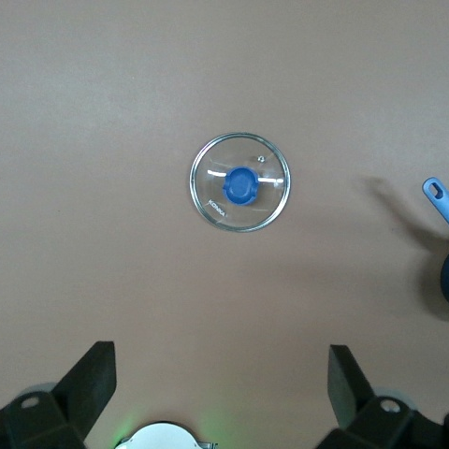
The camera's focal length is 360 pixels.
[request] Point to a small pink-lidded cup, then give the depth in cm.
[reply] no small pink-lidded cup in view
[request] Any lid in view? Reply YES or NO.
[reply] YES
